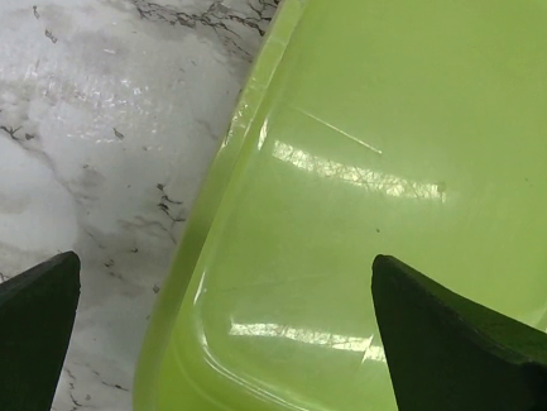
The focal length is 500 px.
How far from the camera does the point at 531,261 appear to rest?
0.32 m

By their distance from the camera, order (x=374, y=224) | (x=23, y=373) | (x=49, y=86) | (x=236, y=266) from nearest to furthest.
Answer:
(x=23, y=373), (x=49, y=86), (x=236, y=266), (x=374, y=224)

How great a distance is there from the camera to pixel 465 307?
0.10 m

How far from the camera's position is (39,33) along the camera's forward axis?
0.22 m

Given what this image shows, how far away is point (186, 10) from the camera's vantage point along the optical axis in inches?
9.53

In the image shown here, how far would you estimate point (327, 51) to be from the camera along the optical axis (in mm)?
266

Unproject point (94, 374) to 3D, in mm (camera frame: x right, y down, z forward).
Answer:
(-92, 87, 249)

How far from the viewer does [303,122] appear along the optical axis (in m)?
0.27

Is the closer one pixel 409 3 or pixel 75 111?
pixel 75 111

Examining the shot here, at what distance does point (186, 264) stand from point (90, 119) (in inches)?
3.64

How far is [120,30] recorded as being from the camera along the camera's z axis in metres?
0.23

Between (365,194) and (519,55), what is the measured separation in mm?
128

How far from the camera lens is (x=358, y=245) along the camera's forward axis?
0.28 meters

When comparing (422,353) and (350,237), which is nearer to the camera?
(422,353)

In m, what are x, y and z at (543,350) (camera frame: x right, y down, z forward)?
(0.042, 0.023, 0.079)

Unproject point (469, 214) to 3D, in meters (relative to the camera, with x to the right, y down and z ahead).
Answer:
(0.117, 0.005, 0.303)

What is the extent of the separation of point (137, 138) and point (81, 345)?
10.8 centimetres

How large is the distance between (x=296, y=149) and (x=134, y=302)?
4.58 inches

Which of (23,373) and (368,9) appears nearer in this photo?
(23,373)

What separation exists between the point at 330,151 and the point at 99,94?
12.4cm

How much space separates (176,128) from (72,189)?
59 millimetres

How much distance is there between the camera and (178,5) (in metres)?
0.24

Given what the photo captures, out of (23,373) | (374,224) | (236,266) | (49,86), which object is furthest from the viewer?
(374,224)
